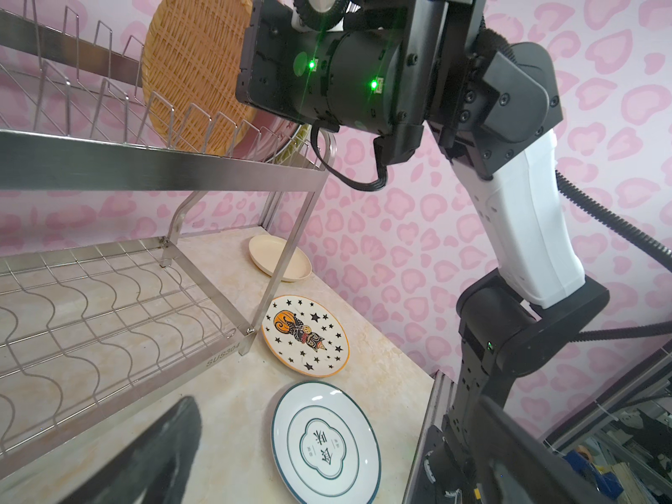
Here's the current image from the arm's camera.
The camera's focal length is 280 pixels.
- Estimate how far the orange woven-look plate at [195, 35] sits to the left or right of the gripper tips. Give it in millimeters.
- 153 millimeters to the left.
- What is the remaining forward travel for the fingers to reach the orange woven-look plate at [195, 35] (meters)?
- 0.338 meters.
